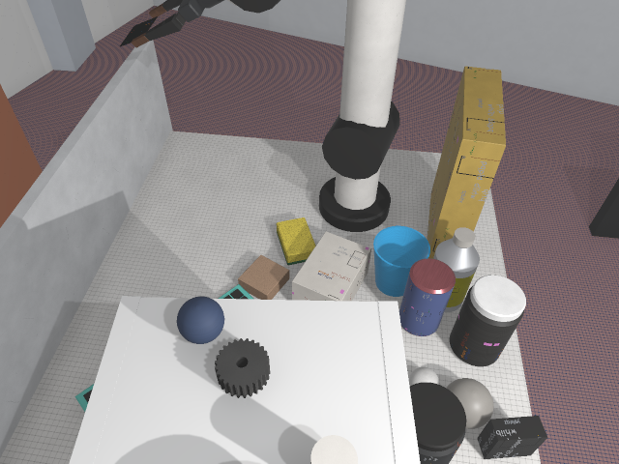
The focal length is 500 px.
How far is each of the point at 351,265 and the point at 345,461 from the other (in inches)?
19.79

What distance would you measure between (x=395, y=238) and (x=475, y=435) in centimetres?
32.2

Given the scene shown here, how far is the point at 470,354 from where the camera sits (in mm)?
755

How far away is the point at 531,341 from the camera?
5.682 ft

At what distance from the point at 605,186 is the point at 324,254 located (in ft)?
6.395

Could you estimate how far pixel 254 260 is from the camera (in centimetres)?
91.1

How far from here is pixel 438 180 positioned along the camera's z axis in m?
0.933

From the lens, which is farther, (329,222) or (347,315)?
(329,222)

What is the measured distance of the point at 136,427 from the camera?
0.378 meters

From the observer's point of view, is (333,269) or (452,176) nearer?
(452,176)

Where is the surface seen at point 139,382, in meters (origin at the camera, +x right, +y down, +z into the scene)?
(-0.138, 0.122, 0.403)

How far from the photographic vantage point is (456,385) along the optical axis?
0.694 metres

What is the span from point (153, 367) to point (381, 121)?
56.0 centimetres

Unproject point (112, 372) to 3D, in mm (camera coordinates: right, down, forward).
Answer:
(-162, 116, 407)

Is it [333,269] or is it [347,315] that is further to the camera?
[333,269]

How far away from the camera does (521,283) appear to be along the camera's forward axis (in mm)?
1900

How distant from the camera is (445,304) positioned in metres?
0.758
